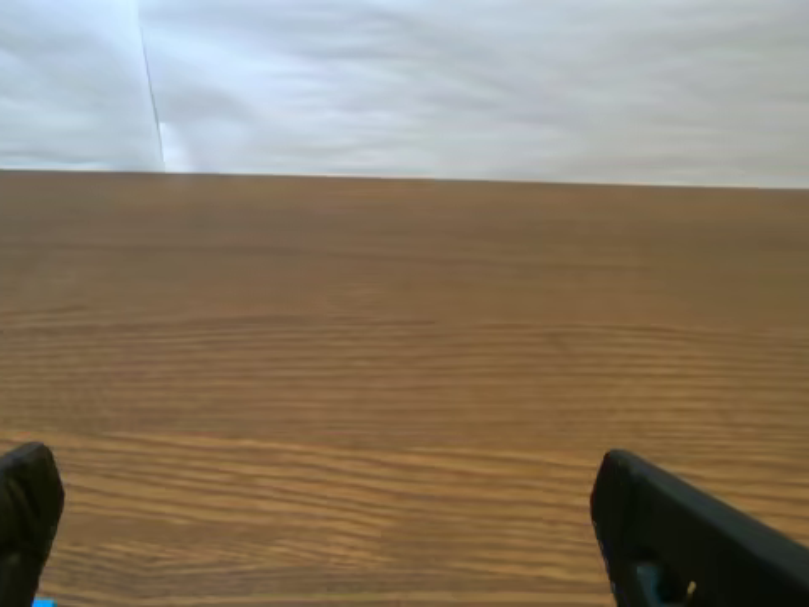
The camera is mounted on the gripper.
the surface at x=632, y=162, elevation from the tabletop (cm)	2.6
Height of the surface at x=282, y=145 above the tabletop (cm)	3.5
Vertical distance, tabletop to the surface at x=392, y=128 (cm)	5.6
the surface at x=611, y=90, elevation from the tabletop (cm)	9.9
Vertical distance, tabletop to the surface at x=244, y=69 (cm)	11.3
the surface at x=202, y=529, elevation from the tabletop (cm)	0.0
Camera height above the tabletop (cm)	24.9
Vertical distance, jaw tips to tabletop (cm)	16.5
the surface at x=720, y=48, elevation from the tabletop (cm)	13.8
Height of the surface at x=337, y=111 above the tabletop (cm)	7.2
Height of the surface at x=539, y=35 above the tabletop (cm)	14.7
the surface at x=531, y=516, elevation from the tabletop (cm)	0.0
